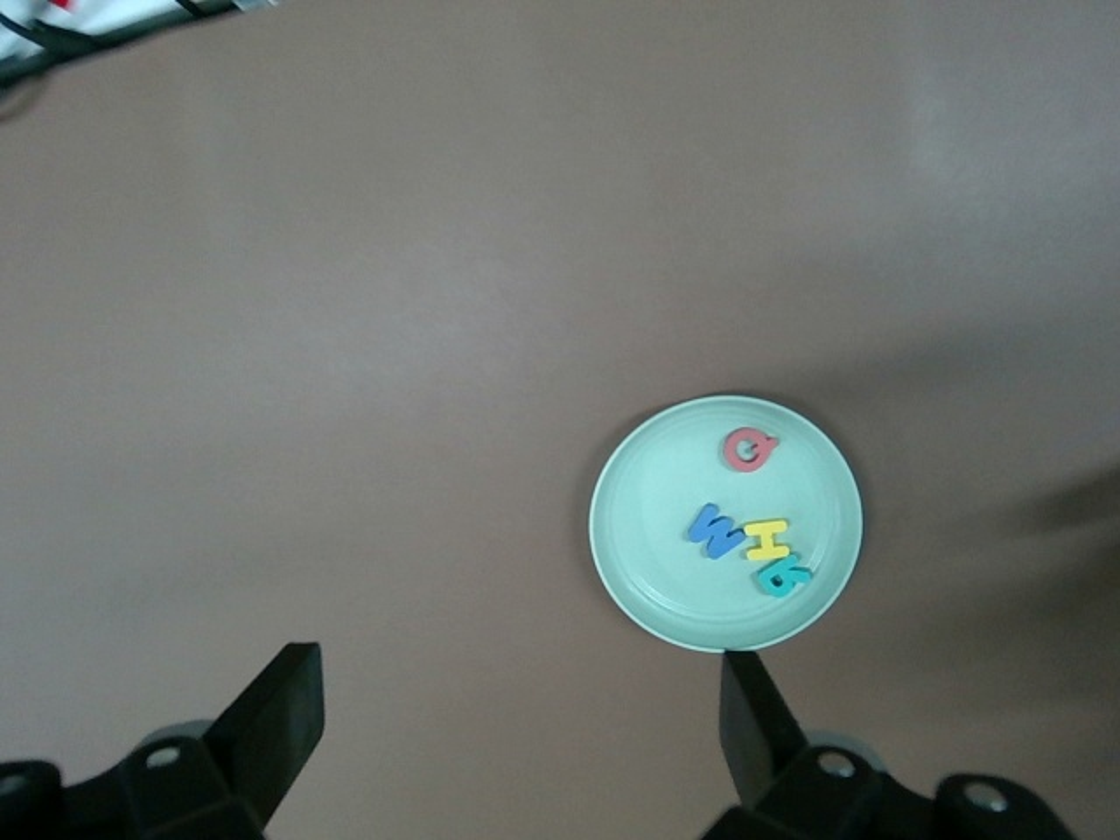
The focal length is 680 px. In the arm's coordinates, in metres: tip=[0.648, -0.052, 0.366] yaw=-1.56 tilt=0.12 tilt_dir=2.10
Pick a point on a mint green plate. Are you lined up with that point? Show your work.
Mint green plate: at (728, 602)
Spot straight below the gripper: (602, 437)
Offset right in the picture ≈ 0.097 m
Offset up in the picture ≈ -0.132 m
Picture right, in the arm's axes = (cos(yaw), sin(yaw)) = (cos(-1.56), sin(-1.56)) = (0.011, -1.000)
Picture up, in the arm's axes = (-sin(yaw), cos(yaw)) = (1.000, 0.011)
Move = offset right × picture right + offset up × picture up = 0.097 × (0.011, -1.000) + (-0.132) × (1.000, 0.011) = (-0.131, -0.098) m
Target = tip + move = (0.648, -0.052) + (-0.131, -0.098) = (0.517, -0.150) m
Length of the move = √((-0.131)² + (-0.098)²) = 0.164 m
Lined up (within 0.02 m)? 0.164 ≥ 0.02, so no
